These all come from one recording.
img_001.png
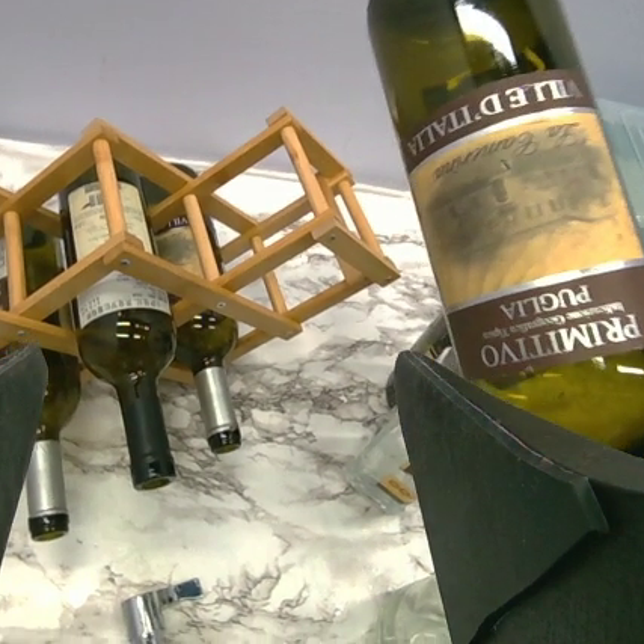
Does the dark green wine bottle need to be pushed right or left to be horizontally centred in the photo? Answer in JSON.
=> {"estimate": "right"}
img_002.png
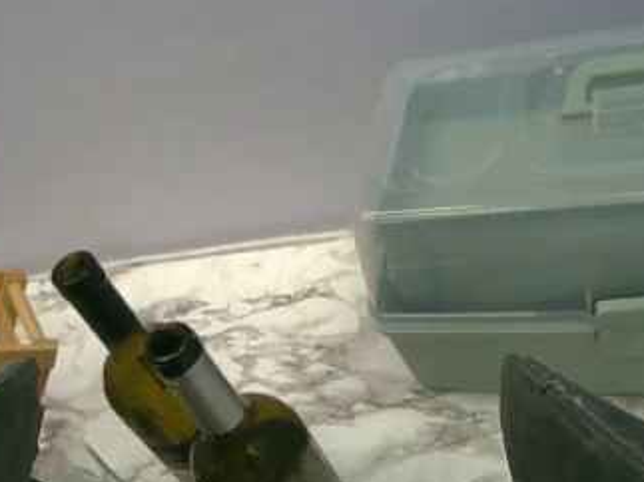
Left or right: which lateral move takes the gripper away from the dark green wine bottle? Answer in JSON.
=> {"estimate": "right"}
